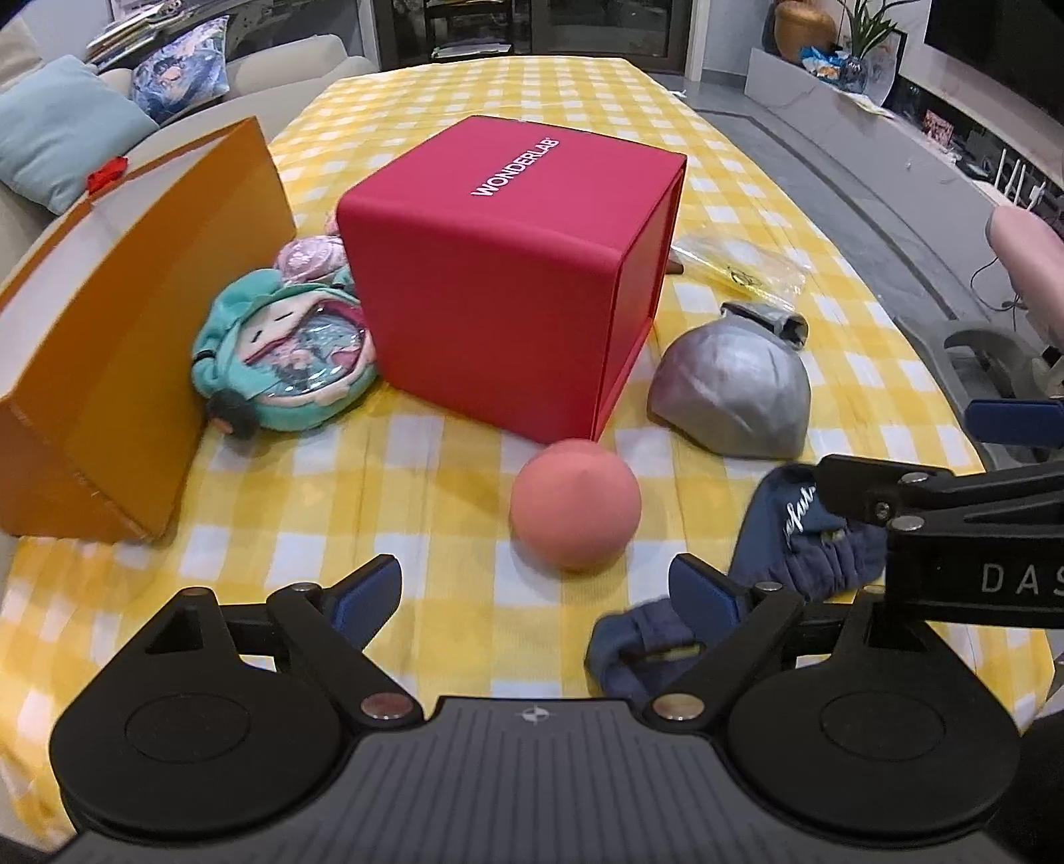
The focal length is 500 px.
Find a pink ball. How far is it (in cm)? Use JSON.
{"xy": [576, 512], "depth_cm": 18.3}
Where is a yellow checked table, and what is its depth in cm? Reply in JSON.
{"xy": [425, 492], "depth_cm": 22.8}
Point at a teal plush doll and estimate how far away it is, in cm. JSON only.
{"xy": [286, 351], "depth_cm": 25.6}
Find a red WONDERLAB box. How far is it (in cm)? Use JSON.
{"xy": [505, 272], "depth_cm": 16.8}
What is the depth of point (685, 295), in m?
0.317
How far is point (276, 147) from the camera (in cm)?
53.7
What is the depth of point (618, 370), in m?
0.243
